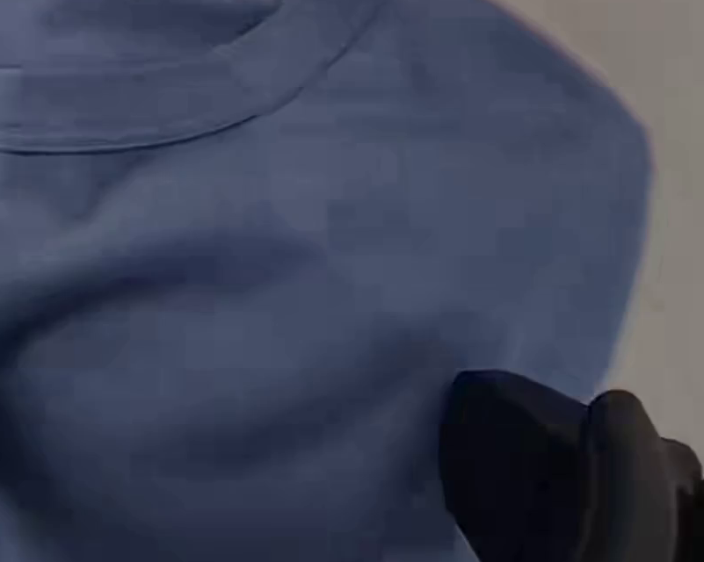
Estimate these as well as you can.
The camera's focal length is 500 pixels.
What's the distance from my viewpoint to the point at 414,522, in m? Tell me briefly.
0.112 metres or so.
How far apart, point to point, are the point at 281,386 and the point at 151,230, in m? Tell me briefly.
approx 0.041 metres
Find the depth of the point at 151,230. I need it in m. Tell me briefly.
Maybe 0.092 metres.
